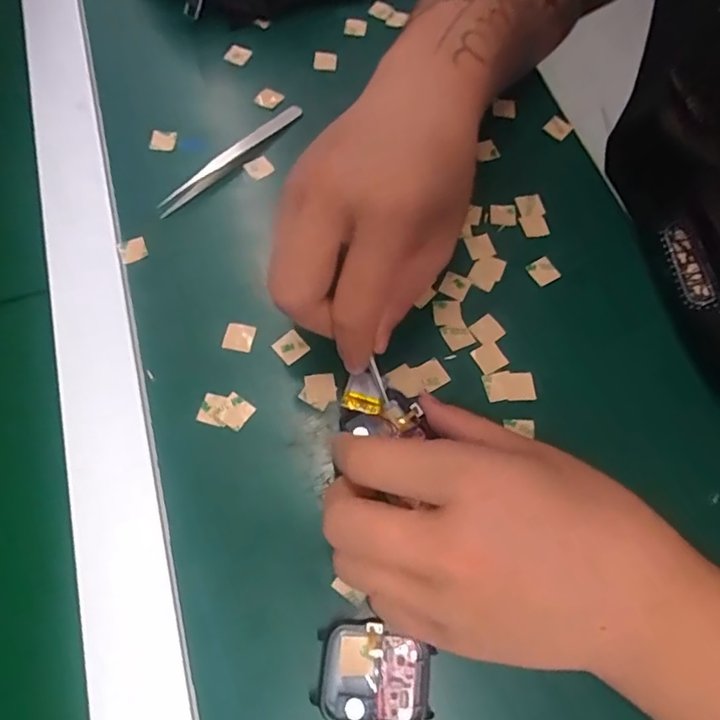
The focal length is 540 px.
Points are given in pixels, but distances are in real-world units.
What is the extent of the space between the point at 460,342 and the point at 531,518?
0.12 metres

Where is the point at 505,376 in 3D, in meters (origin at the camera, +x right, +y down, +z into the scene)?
(0.076, 0.009, 0.283)

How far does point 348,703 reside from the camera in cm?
21.4

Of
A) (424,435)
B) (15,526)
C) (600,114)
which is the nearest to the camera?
(424,435)

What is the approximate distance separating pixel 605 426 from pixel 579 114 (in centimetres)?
68.4

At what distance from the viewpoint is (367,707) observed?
8.43 inches

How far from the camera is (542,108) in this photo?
36.0 centimetres

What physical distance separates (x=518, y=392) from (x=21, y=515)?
1035 mm

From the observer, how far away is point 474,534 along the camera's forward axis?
18.3 cm

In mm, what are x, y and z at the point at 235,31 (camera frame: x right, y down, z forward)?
(-90, -237, 388)

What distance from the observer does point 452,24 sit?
0.27m

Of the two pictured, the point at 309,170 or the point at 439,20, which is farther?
the point at 439,20

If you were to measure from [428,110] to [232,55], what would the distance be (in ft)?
0.70

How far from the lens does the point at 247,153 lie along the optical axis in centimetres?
33.7

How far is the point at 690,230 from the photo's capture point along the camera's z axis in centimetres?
29.2

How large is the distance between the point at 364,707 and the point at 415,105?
0.825 ft

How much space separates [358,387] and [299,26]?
0.29 m

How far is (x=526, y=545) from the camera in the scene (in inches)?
7.16

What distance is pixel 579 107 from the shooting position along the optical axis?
2.702 ft

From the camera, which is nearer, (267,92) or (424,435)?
(424,435)

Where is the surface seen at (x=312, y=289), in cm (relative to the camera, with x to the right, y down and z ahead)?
(-2.0, -2.9, 22.1)

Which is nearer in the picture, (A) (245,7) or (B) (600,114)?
(A) (245,7)

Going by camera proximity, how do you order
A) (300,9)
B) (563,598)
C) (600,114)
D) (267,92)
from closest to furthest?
(563,598) → (267,92) → (300,9) → (600,114)
